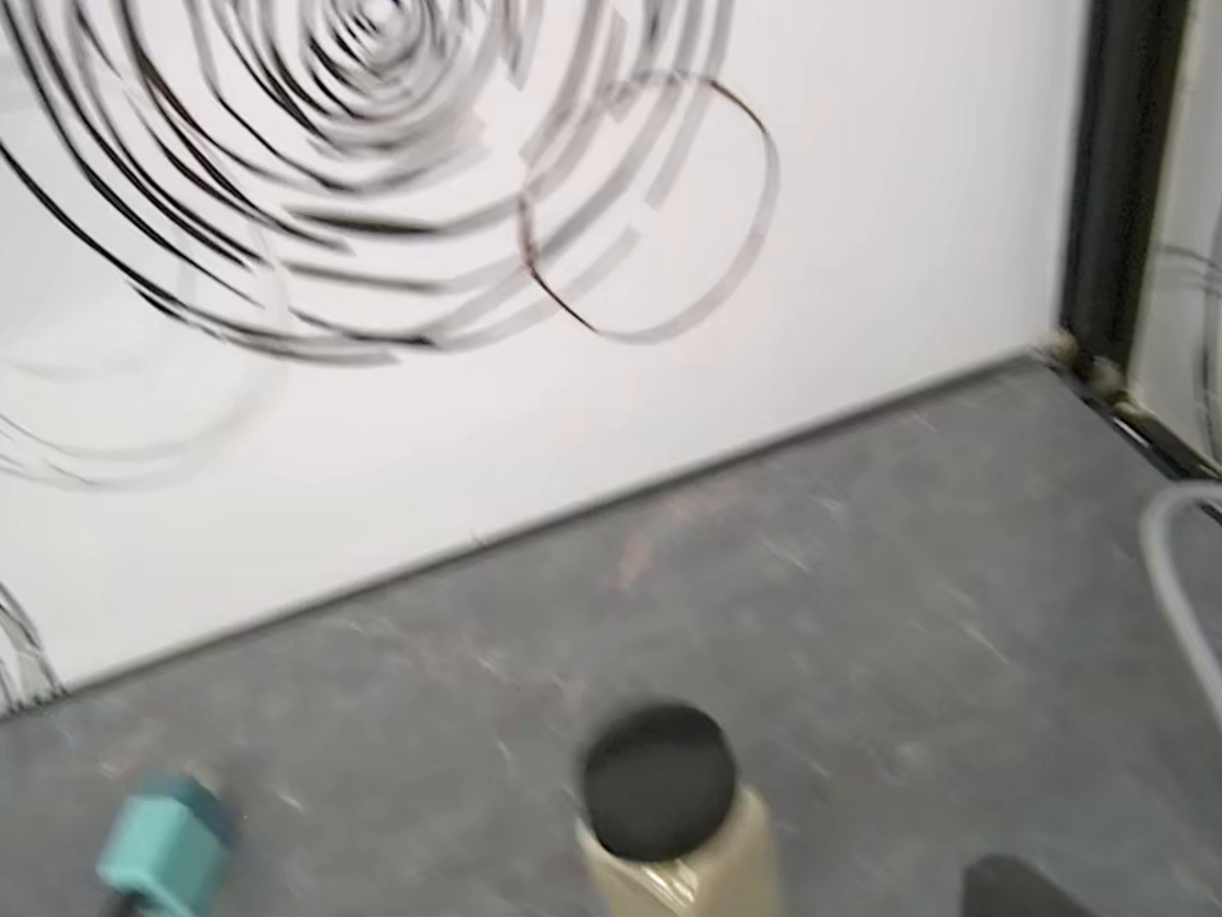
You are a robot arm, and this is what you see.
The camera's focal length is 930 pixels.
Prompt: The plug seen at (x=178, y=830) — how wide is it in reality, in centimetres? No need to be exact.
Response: about 5 cm

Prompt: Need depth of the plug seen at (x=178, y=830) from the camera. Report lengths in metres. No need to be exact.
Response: about 0.40 m

